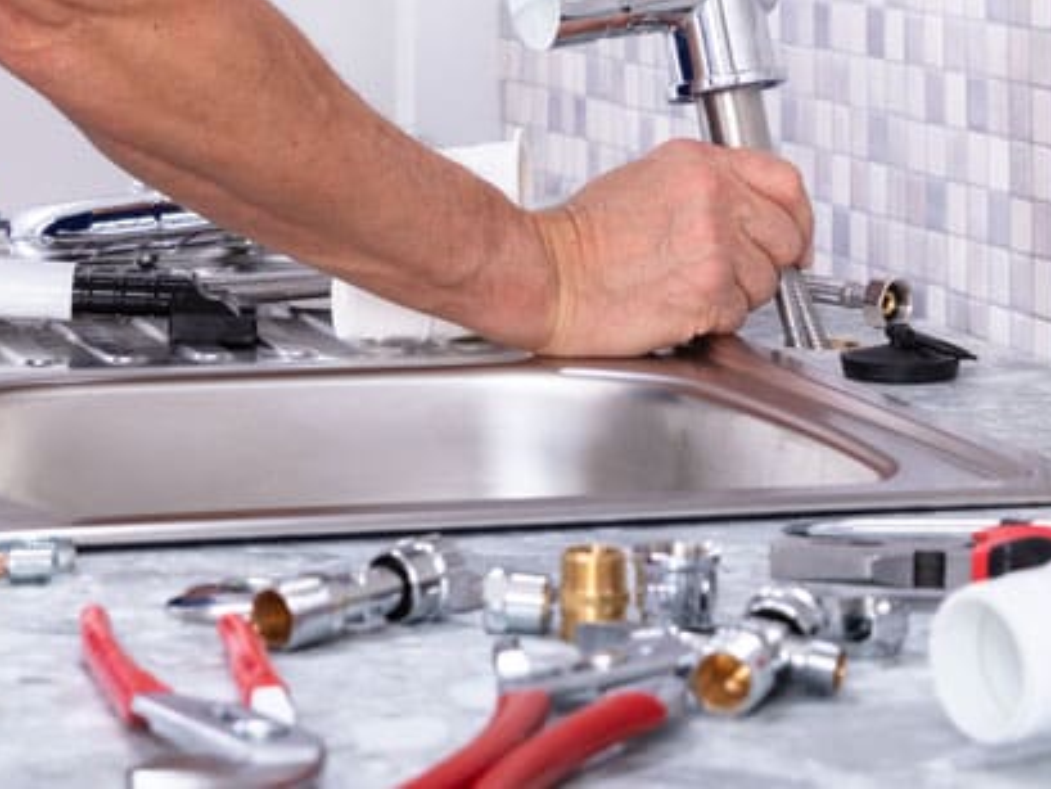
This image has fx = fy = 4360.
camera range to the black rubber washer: 1.84 metres
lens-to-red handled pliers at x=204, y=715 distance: 1.34 metres
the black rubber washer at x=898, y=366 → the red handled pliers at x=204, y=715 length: 0.58 metres
